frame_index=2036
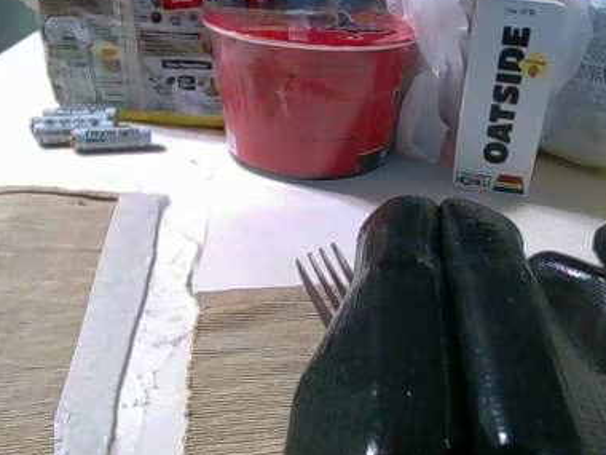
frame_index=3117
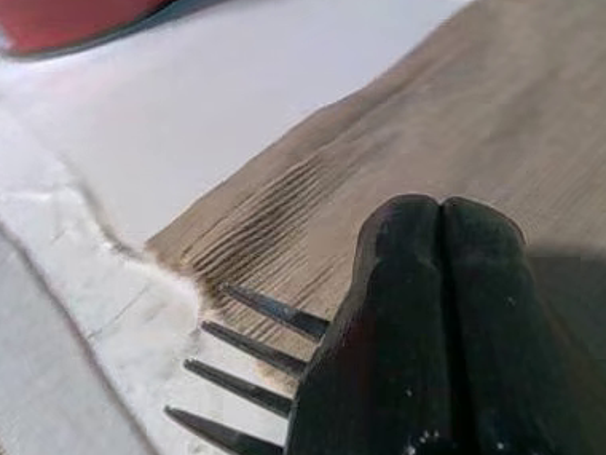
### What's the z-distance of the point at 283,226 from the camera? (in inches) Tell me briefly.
About 5.5 inches.

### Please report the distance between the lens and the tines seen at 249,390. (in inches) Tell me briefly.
It's 4.6 inches away.

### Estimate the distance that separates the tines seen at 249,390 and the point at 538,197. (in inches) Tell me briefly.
It's about 2.6 inches.

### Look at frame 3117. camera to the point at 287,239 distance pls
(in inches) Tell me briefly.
Close to 5.4 inches.

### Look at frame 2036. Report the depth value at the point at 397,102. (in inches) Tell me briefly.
Around 15.2 inches.

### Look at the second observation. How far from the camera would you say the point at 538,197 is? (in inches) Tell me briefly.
It's about 4.8 inches away.

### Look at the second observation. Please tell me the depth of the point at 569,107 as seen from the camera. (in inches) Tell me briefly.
Depth: 5.4 inches.

